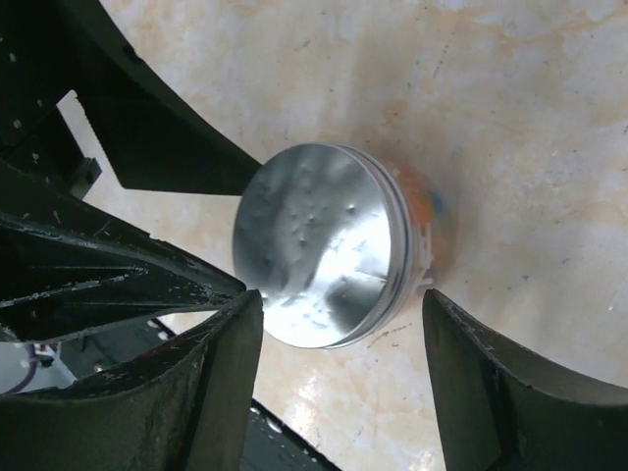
What distance separates point (620, 37) from the camera?

155 mm

Of point (366, 263) and point (414, 155), is the latter farther from the camera? Answer yes or no.

Yes

Can you measure point (599, 75) to point (355, 258)?

124 mm

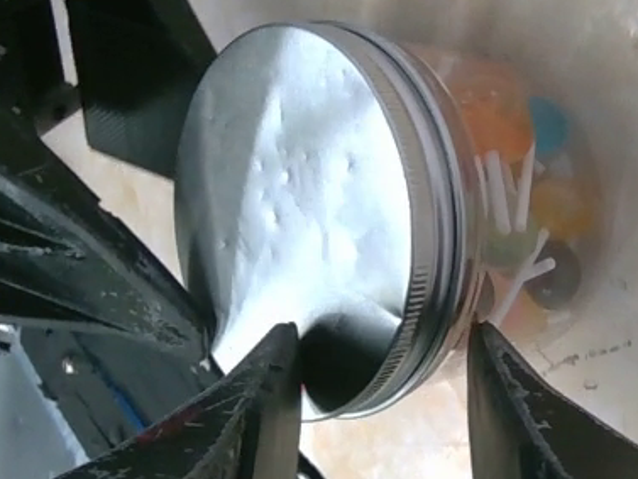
What distance separates point (484, 236) from the camera?

136 mm

Of point (102, 132) and point (241, 329), is the latter farther from the camera? Answer yes or no.

No

Can you measure point (484, 236) to point (241, 329)?

59 mm

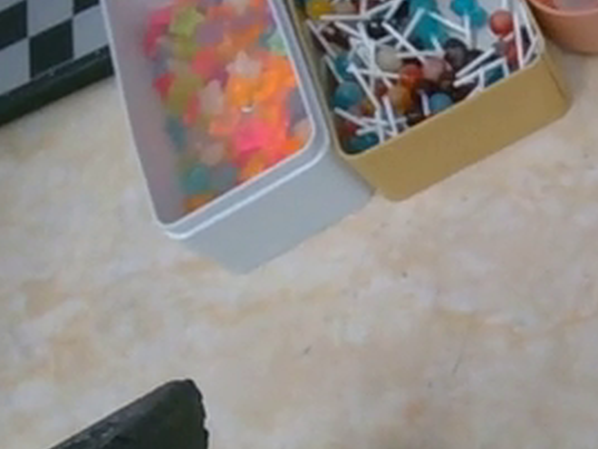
What distance separates point (79, 246) from the camera?

617 mm

Of point (114, 345) and point (458, 231), is the latter farther from the camera? Answer yes or no.

No

Can you measure point (402, 61) to point (458, 231)?

104 mm

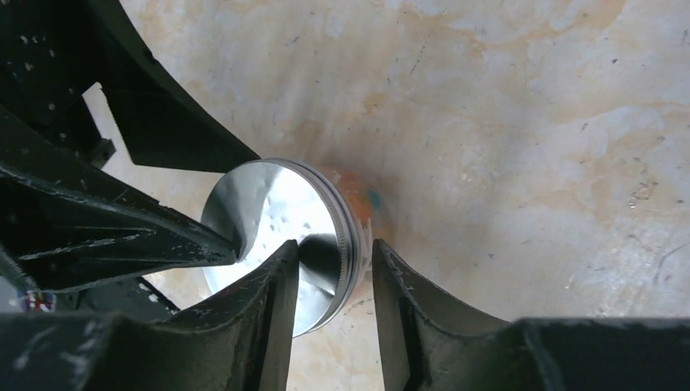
What distance separates point (321, 299) from the camera?

145 mm

Of point (292, 239) and point (670, 342), is the latter farther from the camera? Answer yes or no.

No

Can you measure point (284, 131) to point (152, 216)?

116 mm

